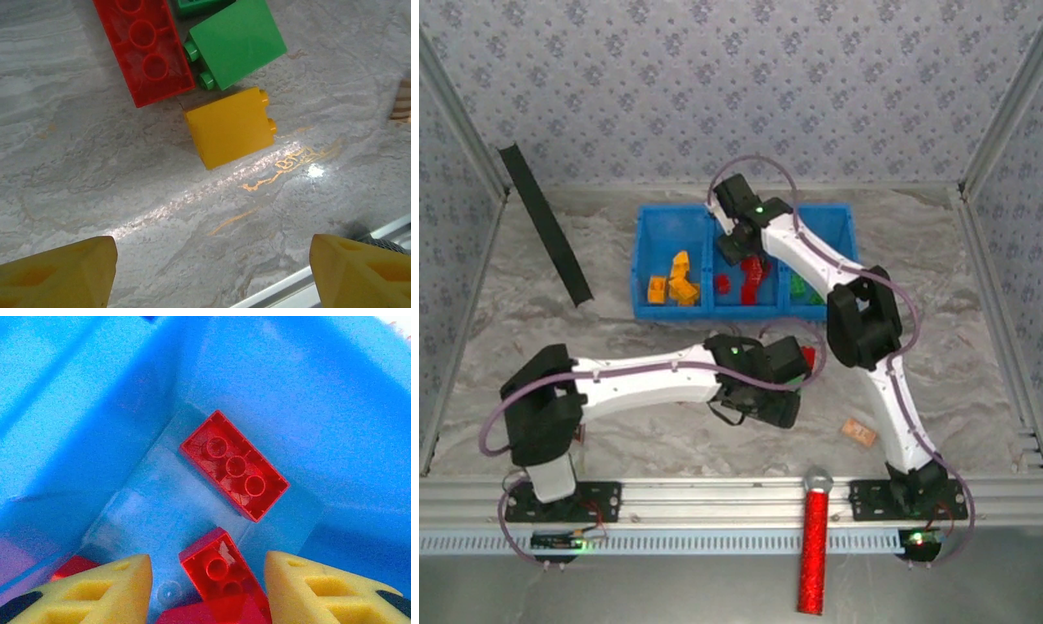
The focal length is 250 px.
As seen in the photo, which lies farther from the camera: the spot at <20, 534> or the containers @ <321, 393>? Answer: containers @ <321, 393>
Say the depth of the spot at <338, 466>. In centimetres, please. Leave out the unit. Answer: 12.3
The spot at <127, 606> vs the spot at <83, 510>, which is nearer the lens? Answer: spot at <127, 606>
